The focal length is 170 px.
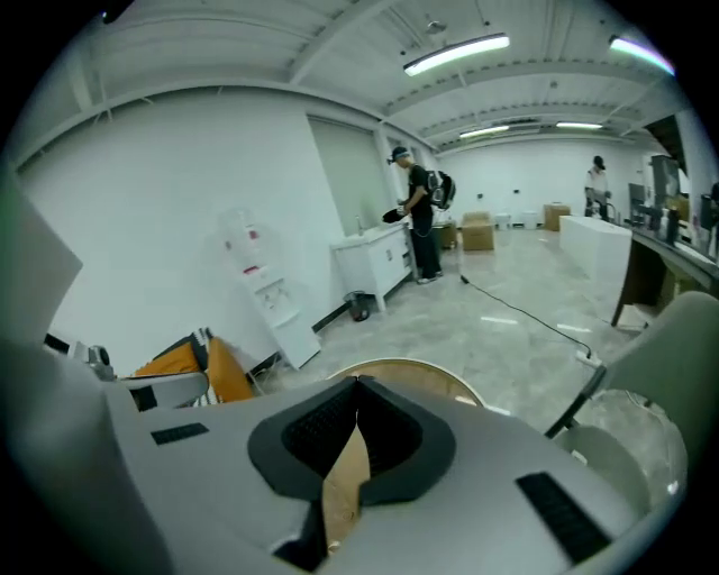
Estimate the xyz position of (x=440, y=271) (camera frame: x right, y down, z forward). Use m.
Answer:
(1.148, -0.324, 2.267)

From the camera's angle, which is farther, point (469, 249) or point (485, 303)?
point (469, 249)

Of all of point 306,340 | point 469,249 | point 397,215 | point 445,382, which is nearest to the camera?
point 445,382

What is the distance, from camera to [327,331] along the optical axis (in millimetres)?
1783

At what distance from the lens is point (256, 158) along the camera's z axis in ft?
3.791

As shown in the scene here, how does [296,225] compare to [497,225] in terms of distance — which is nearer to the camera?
[296,225]

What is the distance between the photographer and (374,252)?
1.664 metres

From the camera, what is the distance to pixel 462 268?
2289 mm

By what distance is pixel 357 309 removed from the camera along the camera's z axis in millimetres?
1819

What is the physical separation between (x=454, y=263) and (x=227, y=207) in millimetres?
3009

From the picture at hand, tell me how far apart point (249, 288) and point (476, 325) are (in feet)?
5.708

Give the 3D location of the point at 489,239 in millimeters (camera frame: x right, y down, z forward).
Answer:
(2407, -1013, 2643)

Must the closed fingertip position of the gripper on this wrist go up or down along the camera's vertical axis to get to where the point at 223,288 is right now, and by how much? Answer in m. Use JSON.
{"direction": "up", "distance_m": 0.101}

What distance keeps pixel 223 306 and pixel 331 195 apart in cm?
159.6

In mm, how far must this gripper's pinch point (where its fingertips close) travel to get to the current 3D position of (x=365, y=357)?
1261

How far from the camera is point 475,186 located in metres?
4.110

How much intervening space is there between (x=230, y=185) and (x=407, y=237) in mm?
2021

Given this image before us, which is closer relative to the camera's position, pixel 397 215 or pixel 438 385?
pixel 438 385

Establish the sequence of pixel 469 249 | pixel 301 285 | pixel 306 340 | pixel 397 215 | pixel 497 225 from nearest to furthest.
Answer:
pixel 306 340 < pixel 301 285 < pixel 397 215 < pixel 469 249 < pixel 497 225

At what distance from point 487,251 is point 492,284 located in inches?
59.27

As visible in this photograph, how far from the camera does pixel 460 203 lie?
4630mm

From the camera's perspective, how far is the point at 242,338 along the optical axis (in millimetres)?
1258

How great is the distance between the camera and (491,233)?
2573 mm

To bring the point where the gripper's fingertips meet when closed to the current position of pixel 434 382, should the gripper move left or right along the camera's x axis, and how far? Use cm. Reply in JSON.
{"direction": "right", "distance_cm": 25.9}

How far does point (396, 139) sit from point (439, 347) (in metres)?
4.258

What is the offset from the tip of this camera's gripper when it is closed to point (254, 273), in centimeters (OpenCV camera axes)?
(-73.2, -19.8, 97.0)

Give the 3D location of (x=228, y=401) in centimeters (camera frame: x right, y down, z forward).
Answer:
(-67.1, 55.0, 65.3)
